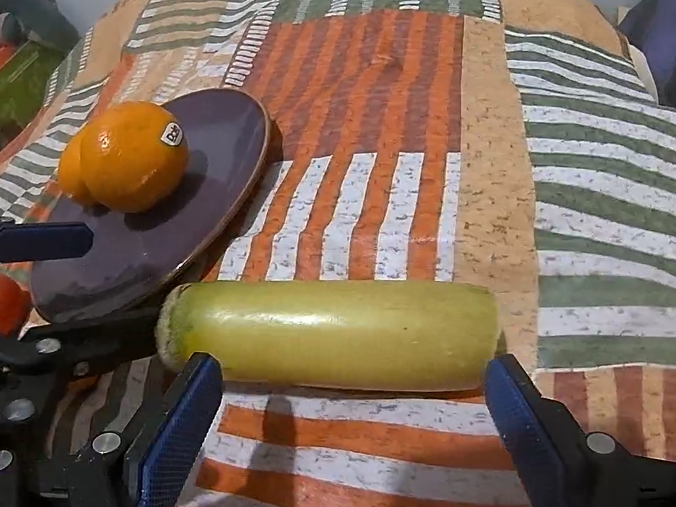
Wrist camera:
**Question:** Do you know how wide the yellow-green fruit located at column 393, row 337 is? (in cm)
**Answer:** Around 3.5 cm

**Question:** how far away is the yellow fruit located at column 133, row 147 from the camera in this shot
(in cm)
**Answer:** Around 19.4 cm

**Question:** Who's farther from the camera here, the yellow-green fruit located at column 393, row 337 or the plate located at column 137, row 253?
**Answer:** The plate

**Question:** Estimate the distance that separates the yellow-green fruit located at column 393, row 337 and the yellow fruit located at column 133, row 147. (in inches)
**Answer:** Around 6.8 in

